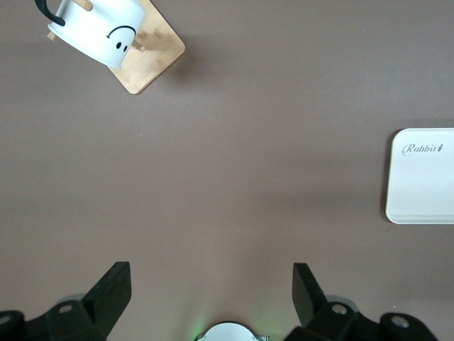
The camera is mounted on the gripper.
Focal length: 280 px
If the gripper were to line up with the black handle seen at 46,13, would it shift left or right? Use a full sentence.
To grasp the black handle seen at 46,13, the jaws have to slide left.
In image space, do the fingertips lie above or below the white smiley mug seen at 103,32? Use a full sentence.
In the photo, the fingertips are below the white smiley mug seen at 103,32.
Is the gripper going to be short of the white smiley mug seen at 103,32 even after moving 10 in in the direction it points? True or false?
False
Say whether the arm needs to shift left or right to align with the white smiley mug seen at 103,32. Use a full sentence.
Relative to the gripper, the white smiley mug seen at 103,32 is on the left.
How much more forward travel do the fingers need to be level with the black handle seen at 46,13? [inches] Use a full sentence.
Moving straight along its axis, the tool tip reaches the level of the black handle seen at 46,13 after 6.4 in.
